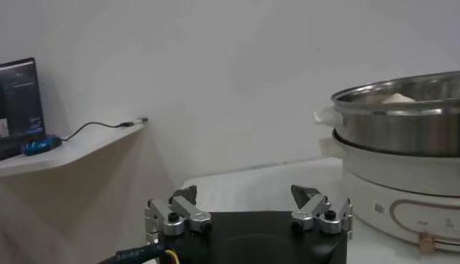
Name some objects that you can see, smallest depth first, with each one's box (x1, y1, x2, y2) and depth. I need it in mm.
1. metal steamer pot: [314, 71, 460, 157], 291 mm
2. white electric cooker: [320, 137, 460, 253], 324 mm
3. white food: [382, 93, 415, 104], 462 mm
4. blue computer mouse: [22, 135, 63, 156], 527 mm
5. laptop: [0, 57, 45, 160], 716 mm

